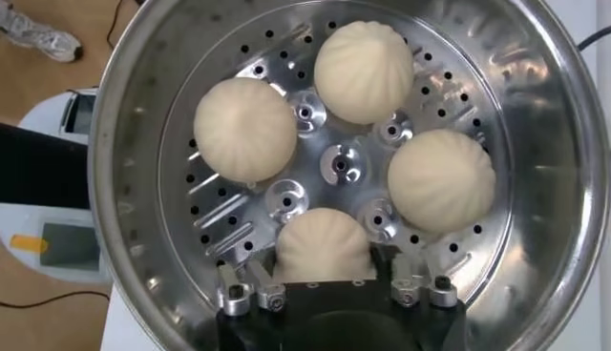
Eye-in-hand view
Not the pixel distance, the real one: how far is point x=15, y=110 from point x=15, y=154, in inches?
Around 29.0 in.

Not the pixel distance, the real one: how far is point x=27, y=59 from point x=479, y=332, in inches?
Around 63.8 in.

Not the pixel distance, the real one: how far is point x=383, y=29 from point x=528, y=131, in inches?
Around 4.8 in.

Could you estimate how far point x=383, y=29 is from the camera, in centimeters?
Around 22.2 cm.

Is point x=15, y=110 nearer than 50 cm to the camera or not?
No.

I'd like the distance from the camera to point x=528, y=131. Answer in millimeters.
Around 213 mm.

